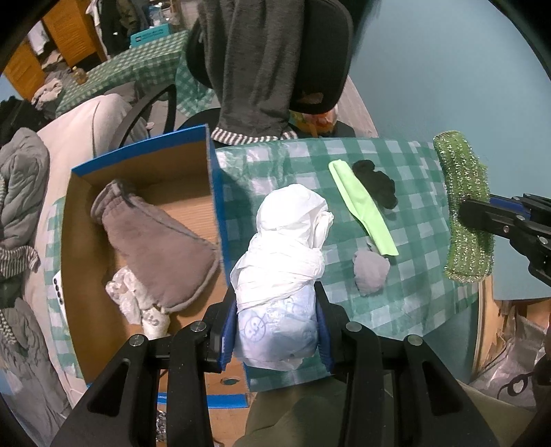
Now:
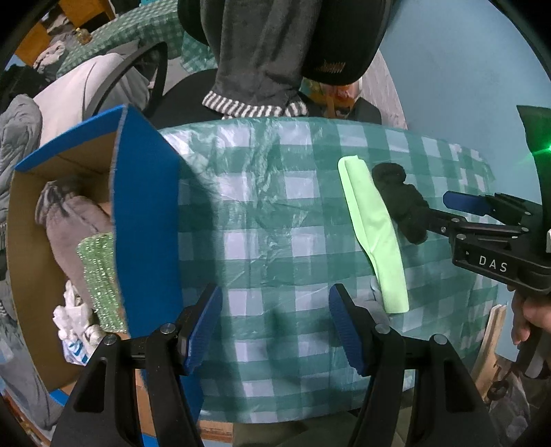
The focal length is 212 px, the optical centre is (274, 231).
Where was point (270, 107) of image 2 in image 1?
[268, 137]
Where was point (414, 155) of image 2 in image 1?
[381, 154]
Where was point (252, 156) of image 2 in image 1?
[272, 166]
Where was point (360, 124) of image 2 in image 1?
[339, 139]
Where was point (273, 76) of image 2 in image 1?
[268, 112]
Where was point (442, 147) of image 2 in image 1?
[402, 145]
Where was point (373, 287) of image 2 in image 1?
[369, 243]
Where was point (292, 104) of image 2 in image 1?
[285, 133]
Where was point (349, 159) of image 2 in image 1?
[335, 162]
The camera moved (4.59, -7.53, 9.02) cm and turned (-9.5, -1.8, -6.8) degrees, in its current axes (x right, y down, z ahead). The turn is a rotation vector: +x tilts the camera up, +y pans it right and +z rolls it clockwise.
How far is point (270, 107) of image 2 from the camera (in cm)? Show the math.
In image 1: (268, 137)
Lens distortion: too large to triangulate
Depth by eye: about 41.3 cm
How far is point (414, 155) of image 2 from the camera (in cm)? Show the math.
In image 1: (381, 154)
Lens distortion: too large to triangulate
Depth by eye: about 22.8 cm
